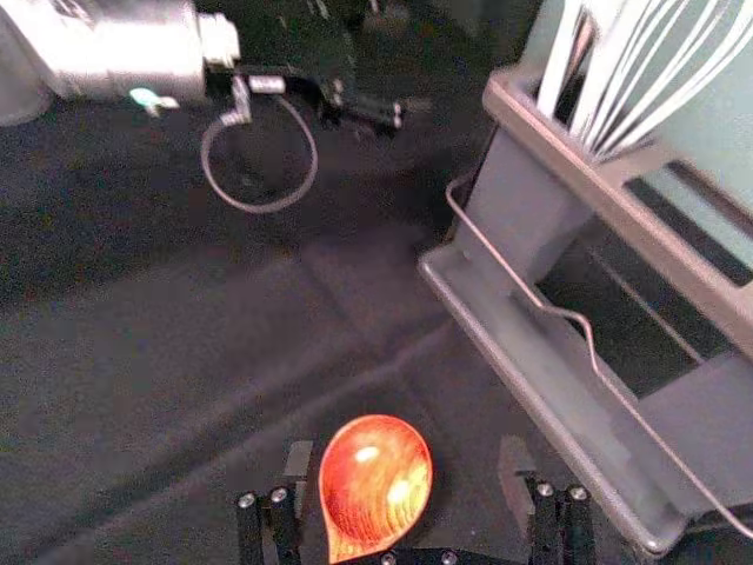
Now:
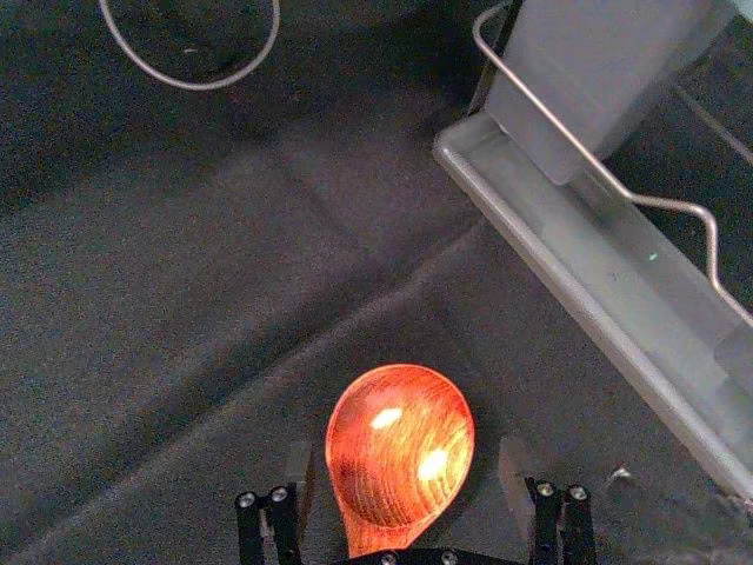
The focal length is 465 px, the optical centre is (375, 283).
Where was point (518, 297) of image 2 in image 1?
[474, 378]
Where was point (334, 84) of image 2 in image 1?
[349, 213]
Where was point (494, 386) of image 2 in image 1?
[452, 445]
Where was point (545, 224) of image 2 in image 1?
[496, 326]
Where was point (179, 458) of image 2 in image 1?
[203, 478]
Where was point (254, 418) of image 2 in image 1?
[265, 452]
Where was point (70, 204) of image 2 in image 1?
[145, 280]
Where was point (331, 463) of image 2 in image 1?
[322, 486]
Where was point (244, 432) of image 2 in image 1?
[256, 462]
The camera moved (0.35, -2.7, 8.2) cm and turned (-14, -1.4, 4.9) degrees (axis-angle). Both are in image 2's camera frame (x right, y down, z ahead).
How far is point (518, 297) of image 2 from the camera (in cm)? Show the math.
In image 1: (474, 378)
Lens distortion: small
Corrected for the turn = (474, 378) rotated by (14, 1.4, -4.9) degrees = (487, 254)
Parallax in y = 254 − 297 = -43 px
Pixels from centre = 254 − 283 = -29 px
Depth = (focal length × move down − pixels from centre × move ahead) / parallax = (465 × (-2.7) − (-29) × 8.2) / (-43) = (-1255.5 − (-237.8)) / (-43) = -1017.7 / (-43) = 23.7 cm
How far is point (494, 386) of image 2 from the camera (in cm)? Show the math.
In image 1: (452, 445)
Lens distortion: small
Corrected for the turn = (452, 445) rotated by (14, 1.4, -4.9) degrees = (468, 319)
Parallax in y = 319 − 386 = -67 px
Pixels from centre = 319 − 283 = 36 px
Depth = (focal length × move down − pixels from centre × move ahead) / parallax = (465 × (-2.7) − 36 × 8.2) / (-67) = (-1255.5 − 295.2) / (-67) = -1550.7 / (-67) = 23.1 cm
